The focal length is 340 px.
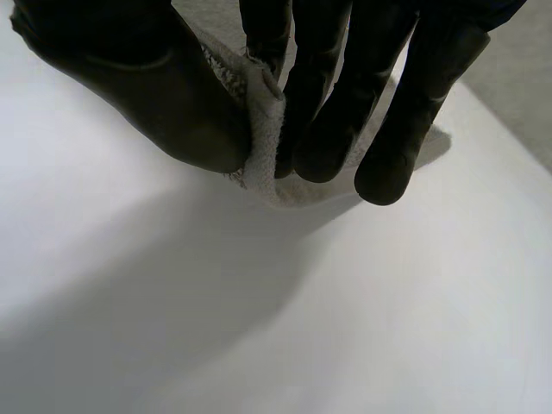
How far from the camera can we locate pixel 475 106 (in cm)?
56.7

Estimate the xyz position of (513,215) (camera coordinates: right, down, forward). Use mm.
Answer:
(309, 14, 432)

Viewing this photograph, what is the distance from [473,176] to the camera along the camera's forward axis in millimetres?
419

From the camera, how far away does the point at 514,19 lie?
0.53m

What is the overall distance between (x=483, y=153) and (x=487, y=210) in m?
0.12

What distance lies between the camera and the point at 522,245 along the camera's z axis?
0.41m

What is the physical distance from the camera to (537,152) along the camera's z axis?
57.3 cm

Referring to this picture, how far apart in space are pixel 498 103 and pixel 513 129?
2.08 inches

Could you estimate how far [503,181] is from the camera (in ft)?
1.52

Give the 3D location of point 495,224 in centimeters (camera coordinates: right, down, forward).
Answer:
(26.2, 2.4, 39.6)

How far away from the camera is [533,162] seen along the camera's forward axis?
0.56m

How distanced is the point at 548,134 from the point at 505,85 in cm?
10.6

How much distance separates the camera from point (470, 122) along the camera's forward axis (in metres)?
0.51

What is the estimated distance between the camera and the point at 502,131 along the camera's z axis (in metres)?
0.57

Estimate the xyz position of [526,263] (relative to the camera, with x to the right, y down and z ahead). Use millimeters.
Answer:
(300, 70, 398)
